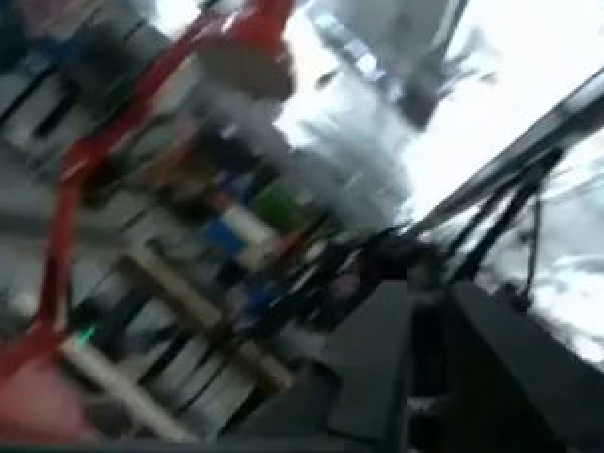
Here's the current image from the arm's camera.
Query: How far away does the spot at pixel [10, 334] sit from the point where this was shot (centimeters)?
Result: 81.5 cm.
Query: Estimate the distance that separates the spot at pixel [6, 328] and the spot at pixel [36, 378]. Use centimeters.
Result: 13.9 cm.
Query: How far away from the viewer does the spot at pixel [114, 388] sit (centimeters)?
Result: 87.9 cm.
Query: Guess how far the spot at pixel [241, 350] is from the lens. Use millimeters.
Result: 1855 mm.
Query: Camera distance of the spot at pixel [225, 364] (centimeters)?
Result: 185.3 cm.
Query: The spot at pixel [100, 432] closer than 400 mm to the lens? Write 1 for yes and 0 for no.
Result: 0
